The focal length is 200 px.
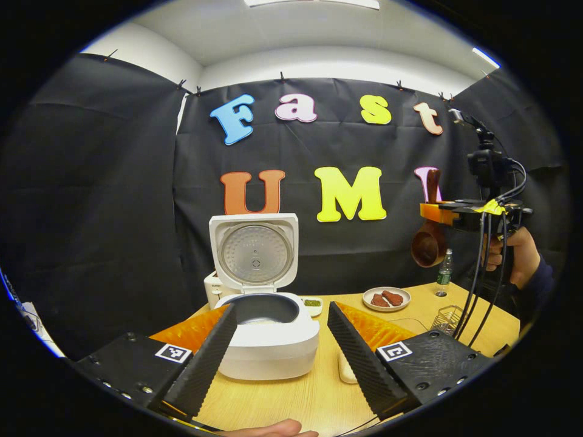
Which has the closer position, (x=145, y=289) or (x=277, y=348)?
(x=277, y=348)

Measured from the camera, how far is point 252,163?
0.936 meters

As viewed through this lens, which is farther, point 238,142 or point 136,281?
point 238,142

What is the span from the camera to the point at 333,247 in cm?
90.2

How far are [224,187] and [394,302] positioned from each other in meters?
0.974

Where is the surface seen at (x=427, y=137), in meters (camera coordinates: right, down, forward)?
(0.828, -0.562, 0.866)

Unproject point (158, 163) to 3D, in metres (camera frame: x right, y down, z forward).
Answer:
(-0.684, -0.325, 0.789)

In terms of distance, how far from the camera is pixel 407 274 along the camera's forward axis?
87.1 centimetres

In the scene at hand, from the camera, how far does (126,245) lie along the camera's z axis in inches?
23.75

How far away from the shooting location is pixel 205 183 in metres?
0.932

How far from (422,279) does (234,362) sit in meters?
1.065

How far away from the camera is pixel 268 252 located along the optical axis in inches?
19.43

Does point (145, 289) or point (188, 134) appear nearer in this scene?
point (145, 289)

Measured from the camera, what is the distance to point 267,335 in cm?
26.3

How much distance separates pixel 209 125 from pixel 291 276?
1.026 m

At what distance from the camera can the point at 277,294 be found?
482 mm

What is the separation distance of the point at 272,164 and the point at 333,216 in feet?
1.385

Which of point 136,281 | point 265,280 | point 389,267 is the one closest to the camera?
point 265,280

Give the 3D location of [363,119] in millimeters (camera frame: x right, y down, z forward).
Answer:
(409, -634, 911)

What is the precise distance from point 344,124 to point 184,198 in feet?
3.218

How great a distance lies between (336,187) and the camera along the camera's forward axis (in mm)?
922

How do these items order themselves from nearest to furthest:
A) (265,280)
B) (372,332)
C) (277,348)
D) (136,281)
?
(372,332) < (277,348) < (265,280) < (136,281)

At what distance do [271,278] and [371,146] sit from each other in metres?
0.890
